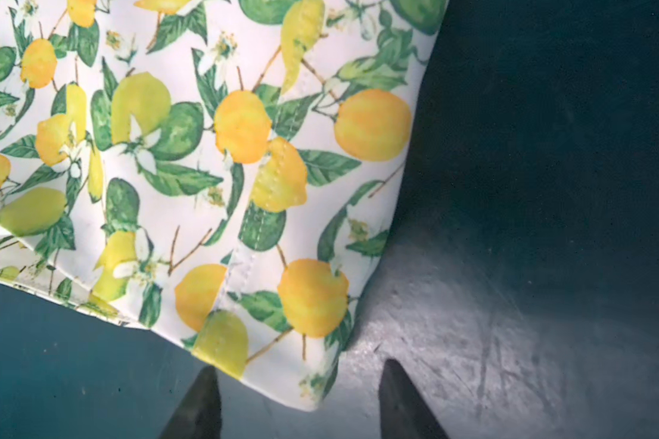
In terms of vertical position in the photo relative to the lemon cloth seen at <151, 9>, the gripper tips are further down.
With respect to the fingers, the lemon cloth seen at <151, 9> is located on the left.
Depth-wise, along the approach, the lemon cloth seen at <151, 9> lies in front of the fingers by 109 mm.
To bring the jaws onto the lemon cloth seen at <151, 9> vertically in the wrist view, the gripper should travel 66 mm up.
